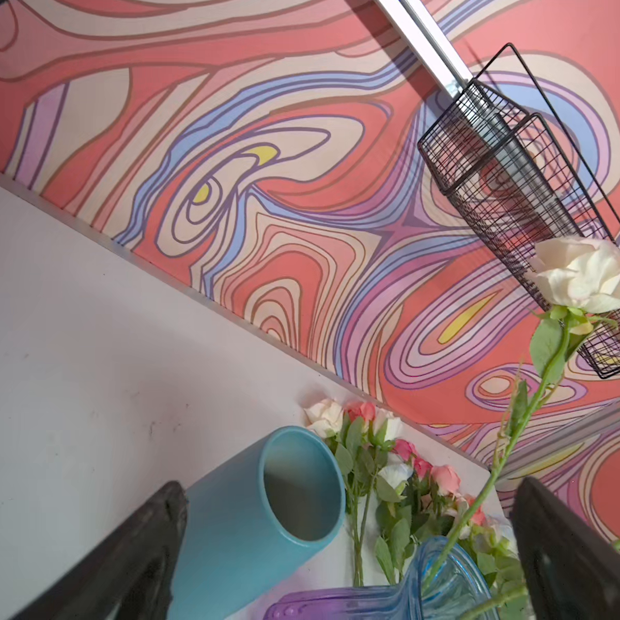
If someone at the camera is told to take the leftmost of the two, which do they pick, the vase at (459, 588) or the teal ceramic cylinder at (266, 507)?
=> the teal ceramic cylinder
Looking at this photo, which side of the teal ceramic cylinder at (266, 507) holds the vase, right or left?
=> right
